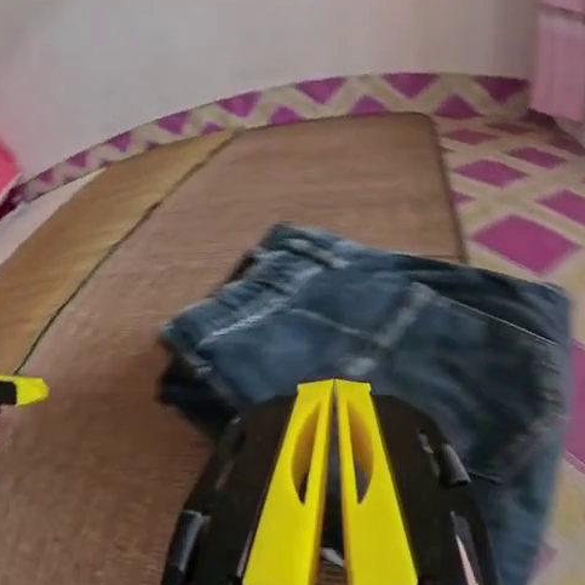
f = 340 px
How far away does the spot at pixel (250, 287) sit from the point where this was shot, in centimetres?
41.4 cm.
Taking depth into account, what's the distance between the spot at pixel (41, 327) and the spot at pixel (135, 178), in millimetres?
971 mm.
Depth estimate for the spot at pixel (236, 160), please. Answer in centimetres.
134.2 cm.
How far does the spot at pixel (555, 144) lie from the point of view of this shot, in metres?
1.013 m.
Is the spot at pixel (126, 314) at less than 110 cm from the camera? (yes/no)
Yes.
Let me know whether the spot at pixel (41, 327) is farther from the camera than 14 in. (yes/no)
Yes.
